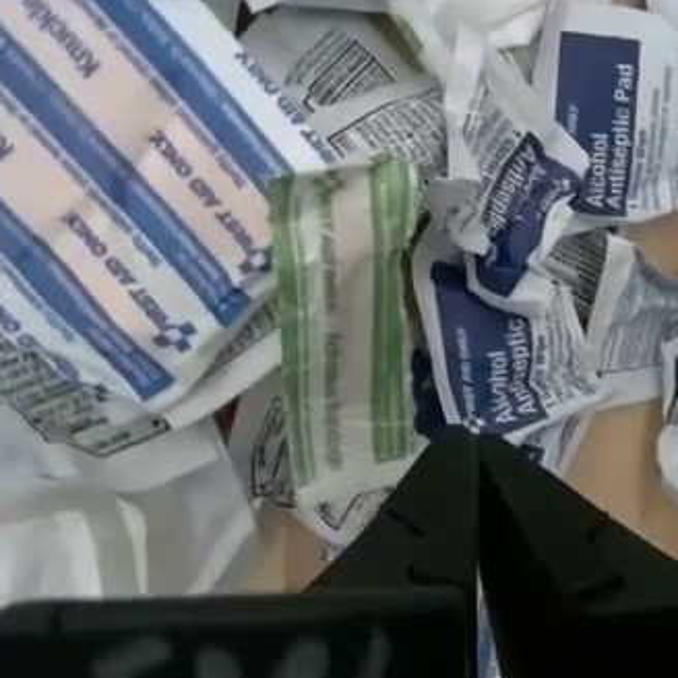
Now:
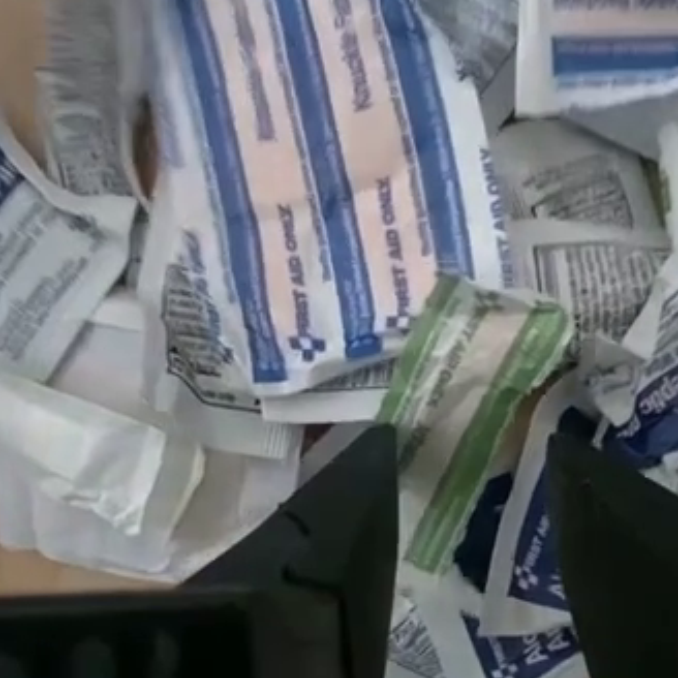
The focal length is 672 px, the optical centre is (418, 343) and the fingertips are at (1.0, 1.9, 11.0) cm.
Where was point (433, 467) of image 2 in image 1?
[358, 368]
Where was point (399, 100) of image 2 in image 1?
[125, 45]
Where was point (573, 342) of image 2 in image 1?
[420, 184]
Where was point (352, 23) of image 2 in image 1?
out of view
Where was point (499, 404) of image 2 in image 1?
[389, 271]
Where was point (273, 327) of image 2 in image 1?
[131, 338]
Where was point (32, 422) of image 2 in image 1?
out of view
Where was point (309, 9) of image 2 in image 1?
out of view
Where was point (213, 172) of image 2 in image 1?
out of view
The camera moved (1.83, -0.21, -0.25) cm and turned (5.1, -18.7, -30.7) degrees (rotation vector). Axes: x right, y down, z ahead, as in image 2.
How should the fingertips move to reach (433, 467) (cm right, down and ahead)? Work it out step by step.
Match in image 1: (358, 368)
Lens distortion: small
Without the rotation = (358, 368) rotated by (-5.1, 18.7, 30.7) degrees = (549, 451)
Parallax in x = 549 − 433 = 116 px
Pixels from centre = 549 − 418 = 131 px
Depth = (focal length × move right − pixels from centre × move ahead) ÷ parallax = (672 × 1.83 − 131 × (-0.25)) ÷ 116 = (1229.76 − (-32.75)) ÷ 116 = 1262.51 ÷ 116 = 10.9 cm
Right of the camera = (x − centre x) × depth ÷ focal length = (433 − 418) × 10.9 ÷ 672 = 0.2 cm
Down from the camera = (y − centre y) × depth ÷ focal length = (467 − 343) × 10.9 ÷ 672 = 2.0 cm
From the fingertips = (right, down, depth) − fingertips = (0.2, 2.0, 10.9) − (1.0, 1.9, 11.0) = (-0.8, 0.1, -0.1) cm
Would the fingertips close on that exact spot? yes
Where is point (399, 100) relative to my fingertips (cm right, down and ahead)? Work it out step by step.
Match in image 1: (125, 45)
Lens distortion: small
Without the rotation = (125, 45) rotated by (-5.1, 18.7, 30.7) degrees = (515, 80)
Parallax in x = 515 − 399 = 116 px
Pixels from centre = 515 − 418 = 97 px
Depth = (focal length × move right − pixels from centre × move ahead) ÷ parallax = (672 × 1.83 − 97 × (-0.25)) ÷ 116 = (1229.76 − (-24.25)) ÷ 116 = 1254.01 ÷ 116 = 10.8 cm
Right of the camera = (x − centre x) × depth ÷ focal length = (399 − 418) × 10.8 ÷ 672 = -0.3 cm
Down from the camera = (y − centre y) × depth ÷ focal length = (100 − 343) × 10.8 ÷ 672 = -3.9 cm
From the fingertips = (right, down, depth) − fingertips = (-0.3, -3.9, 10.8) − (1.0, 1.9, 11.0) = (-1.3, -5.8, -0.2) cm
Would the fingertips close on that exact spot? no
